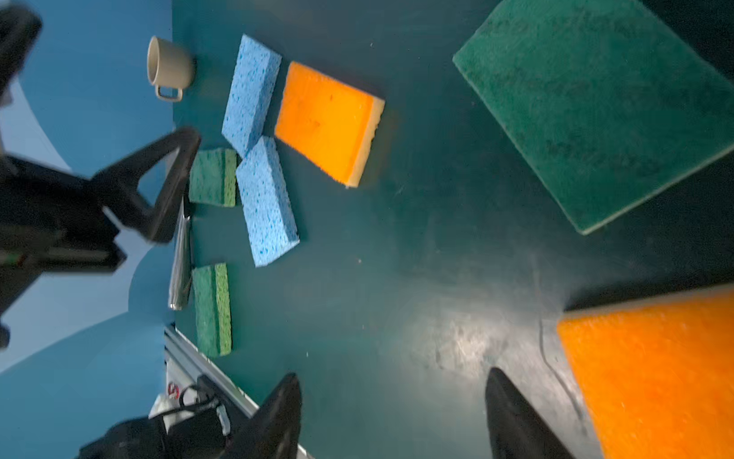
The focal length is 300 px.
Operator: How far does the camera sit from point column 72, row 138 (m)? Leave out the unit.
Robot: 0.552
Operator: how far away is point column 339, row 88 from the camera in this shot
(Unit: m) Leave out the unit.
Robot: 0.242
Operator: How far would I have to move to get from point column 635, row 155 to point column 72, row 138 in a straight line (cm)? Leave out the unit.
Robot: 76.8
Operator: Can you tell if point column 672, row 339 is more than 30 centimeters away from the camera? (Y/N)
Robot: N
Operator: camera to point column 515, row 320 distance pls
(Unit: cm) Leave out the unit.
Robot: 17.5
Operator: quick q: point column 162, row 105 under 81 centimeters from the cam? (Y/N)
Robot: Y
